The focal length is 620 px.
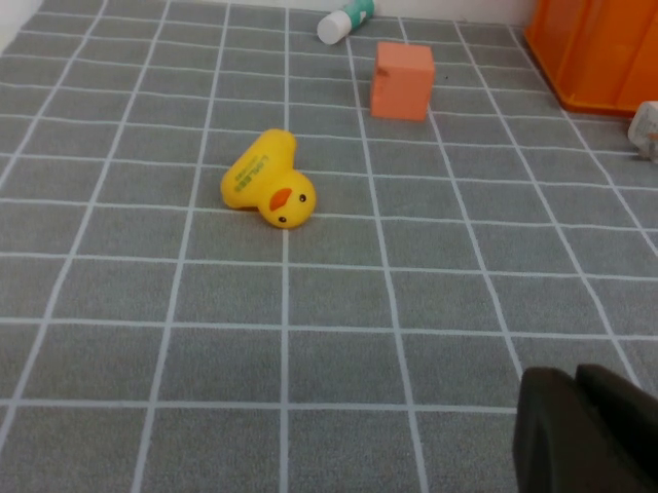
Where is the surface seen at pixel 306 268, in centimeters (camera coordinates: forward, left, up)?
(29.6, 0.9, -0.7)

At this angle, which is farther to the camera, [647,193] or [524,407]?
[647,193]

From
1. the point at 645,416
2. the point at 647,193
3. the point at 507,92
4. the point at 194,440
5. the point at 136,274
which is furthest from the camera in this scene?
the point at 507,92

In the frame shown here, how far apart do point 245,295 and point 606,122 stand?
30.0cm

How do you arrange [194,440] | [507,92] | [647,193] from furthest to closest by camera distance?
[507,92]
[647,193]
[194,440]

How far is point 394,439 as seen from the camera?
0.23 m

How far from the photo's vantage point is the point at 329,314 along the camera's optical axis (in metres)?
0.28

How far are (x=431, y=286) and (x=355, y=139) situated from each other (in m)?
0.13

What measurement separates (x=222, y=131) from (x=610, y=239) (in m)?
0.23

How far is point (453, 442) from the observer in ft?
0.77

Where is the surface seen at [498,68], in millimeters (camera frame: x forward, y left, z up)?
(488, -135, 146)

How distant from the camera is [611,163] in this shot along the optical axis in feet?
1.29

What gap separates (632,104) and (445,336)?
0.874 ft

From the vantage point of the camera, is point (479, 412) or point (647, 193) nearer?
point (479, 412)

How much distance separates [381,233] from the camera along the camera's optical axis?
321 mm

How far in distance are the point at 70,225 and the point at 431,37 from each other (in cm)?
34.9

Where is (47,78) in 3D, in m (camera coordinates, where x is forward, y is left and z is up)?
(0.410, 0.182, 0.116)

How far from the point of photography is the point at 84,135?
1.196 feet

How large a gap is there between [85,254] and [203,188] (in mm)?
73

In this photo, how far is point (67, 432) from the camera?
222 millimetres

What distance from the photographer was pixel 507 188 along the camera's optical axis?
1.191 feet

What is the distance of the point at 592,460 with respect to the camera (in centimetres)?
7.8

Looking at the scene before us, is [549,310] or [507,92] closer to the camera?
[549,310]
